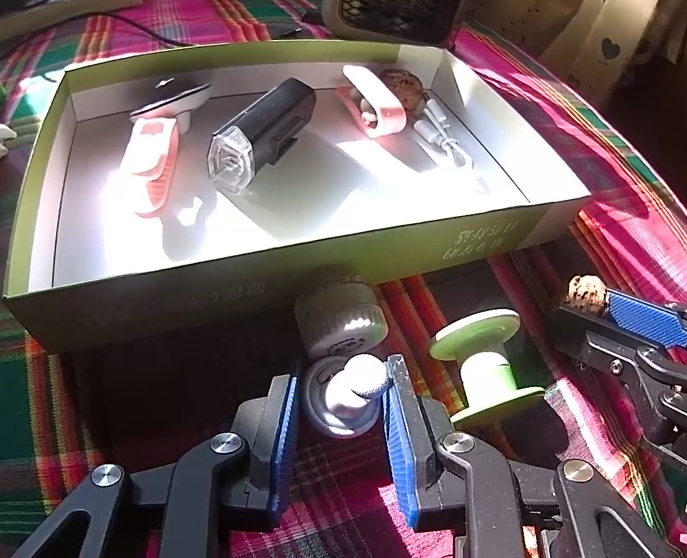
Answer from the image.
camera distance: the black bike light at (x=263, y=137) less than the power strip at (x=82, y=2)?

Yes

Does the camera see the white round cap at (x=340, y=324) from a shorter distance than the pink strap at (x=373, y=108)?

Yes

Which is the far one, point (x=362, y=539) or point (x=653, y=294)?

The more distant is point (x=653, y=294).

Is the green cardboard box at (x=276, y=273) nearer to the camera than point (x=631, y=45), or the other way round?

The green cardboard box at (x=276, y=273) is nearer the lens.

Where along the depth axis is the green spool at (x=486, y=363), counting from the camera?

It's about 120 mm away.

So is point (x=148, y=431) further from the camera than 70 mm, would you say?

Yes

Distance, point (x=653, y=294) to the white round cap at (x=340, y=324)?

Around 211 mm, point to point.

